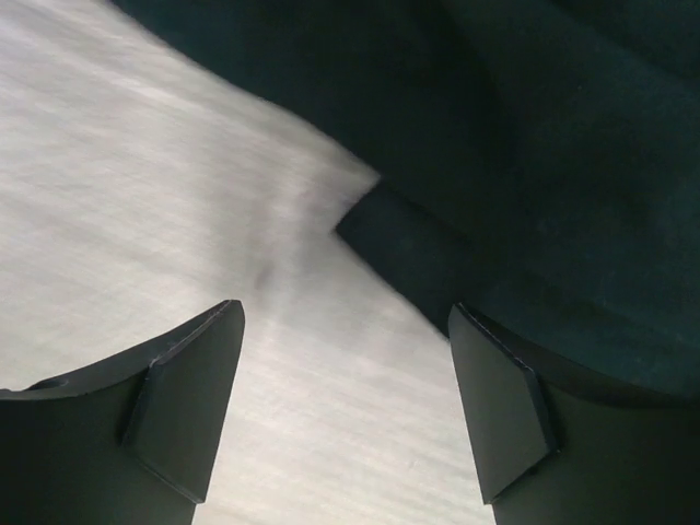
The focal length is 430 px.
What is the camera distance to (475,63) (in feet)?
0.388

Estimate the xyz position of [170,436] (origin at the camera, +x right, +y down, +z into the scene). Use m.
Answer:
(-0.039, 0.038, 0.092)

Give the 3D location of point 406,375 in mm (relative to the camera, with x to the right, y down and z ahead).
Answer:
(21, 44, 167)

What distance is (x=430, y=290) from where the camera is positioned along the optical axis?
15.0cm

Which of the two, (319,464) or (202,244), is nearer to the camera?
(202,244)

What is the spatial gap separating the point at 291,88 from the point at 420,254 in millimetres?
66

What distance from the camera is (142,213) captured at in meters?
0.148

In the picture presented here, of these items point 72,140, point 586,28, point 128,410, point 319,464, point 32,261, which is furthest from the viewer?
point 319,464

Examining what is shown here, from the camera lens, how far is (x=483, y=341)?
0.112 meters

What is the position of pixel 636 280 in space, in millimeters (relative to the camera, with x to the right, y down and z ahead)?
(93, 6, 138)

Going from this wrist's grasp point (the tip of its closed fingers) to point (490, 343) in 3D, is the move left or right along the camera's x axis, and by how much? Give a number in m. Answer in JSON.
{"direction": "right", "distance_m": 0.038}

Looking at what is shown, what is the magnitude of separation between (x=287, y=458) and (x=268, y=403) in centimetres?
3.4

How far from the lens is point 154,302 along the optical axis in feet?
0.538

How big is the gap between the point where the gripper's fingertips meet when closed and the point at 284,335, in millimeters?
29

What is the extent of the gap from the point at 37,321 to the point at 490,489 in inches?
7.10

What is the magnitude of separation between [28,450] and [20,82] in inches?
5.04

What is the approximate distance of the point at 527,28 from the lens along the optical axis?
0.369 ft

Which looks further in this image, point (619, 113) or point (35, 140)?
point (35, 140)

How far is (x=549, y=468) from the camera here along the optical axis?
7.5 centimetres

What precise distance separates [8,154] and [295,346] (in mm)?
119

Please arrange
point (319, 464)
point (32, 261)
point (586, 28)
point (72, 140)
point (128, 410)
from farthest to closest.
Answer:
point (319, 464), point (32, 261), point (72, 140), point (586, 28), point (128, 410)

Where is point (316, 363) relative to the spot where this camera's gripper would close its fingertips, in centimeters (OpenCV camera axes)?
(-1.1, 2.2, 2.0)

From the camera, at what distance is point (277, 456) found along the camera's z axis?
0.641ft

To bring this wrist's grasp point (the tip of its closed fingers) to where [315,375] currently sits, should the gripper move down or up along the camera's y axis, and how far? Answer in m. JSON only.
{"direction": "down", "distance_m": 0.028}

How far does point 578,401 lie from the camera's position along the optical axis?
0.218ft

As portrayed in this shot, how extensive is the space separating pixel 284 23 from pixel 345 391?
13.2 cm

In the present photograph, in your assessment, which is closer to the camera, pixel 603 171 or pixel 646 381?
pixel 603 171
